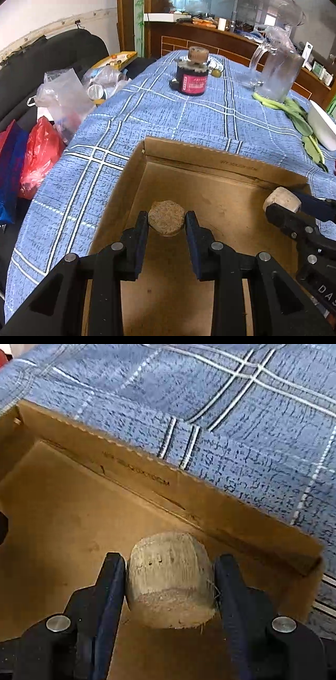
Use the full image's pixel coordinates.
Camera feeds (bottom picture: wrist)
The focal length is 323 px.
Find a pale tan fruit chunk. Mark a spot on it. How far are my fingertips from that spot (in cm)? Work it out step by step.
Where the fingertips would meet: pixel (170, 566), depth ≈ 12.9 cm
Pale tan fruit chunk: pixel (170, 579), depth ≈ 10.5 cm
Forward = object depth - fingertip depth = 10.5 - 12.9 = -2.4 cm
Right of the fingertips ≈ 0.0 cm
Down from the fingertips ≈ -0.2 cm
Distance = √(forward² + right² + down²) = √((-2.4)² + 0.0² + (-0.2)²) = 2.4 cm
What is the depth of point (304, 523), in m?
0.166
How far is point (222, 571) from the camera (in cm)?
10.8
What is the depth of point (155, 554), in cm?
11.2
